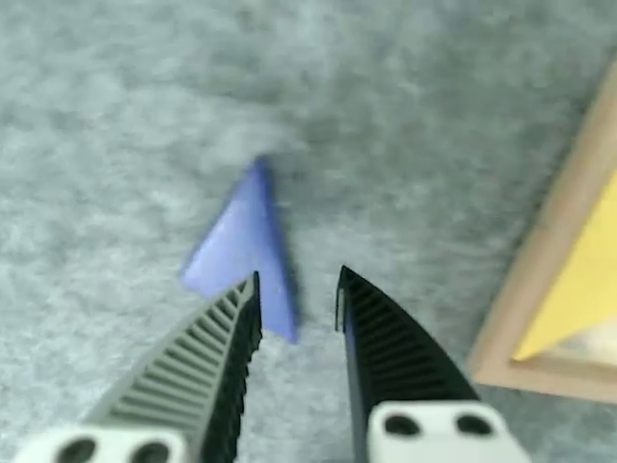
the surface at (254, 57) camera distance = 11.7 cm
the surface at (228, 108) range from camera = 12.3 cm
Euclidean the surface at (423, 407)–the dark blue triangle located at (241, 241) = 7.9 cm
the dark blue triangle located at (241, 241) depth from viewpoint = 13.8 cm
